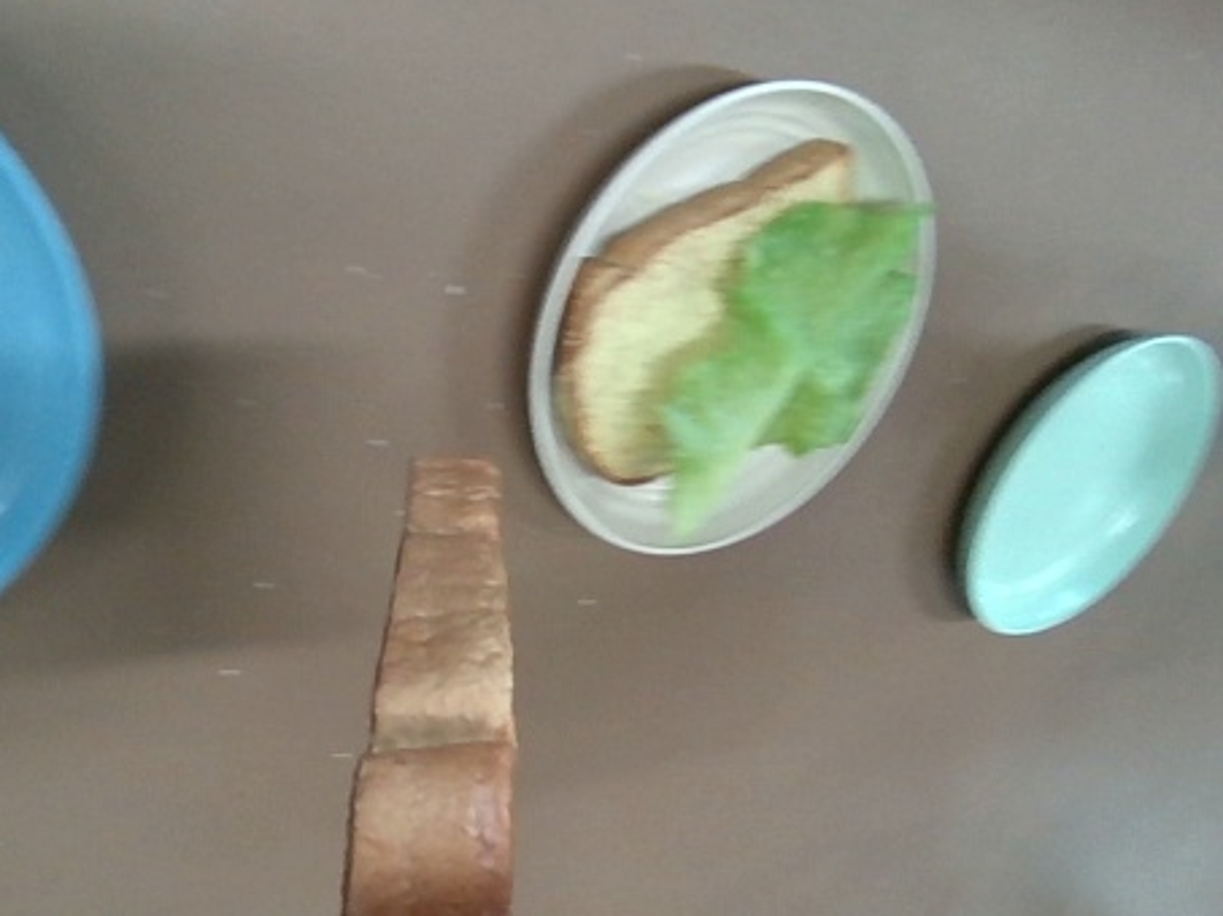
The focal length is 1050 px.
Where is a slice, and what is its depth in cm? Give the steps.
Position in the image: (643, 312)
Edge pixels: (576, 441), (756, 169)
Size in the image = √((756 - 576)² + (441 - 169)²) = 326 px
Actual size ≈ 12.6 cm
Distance = focal length · actual size / size in the image = 1050 · 12.6 / 326 = 40.6 cm
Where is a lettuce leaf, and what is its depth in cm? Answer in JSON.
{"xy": [824, 287], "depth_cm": 41.8}
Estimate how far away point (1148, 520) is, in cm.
67.9
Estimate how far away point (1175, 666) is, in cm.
88.2
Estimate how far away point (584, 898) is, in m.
0.63
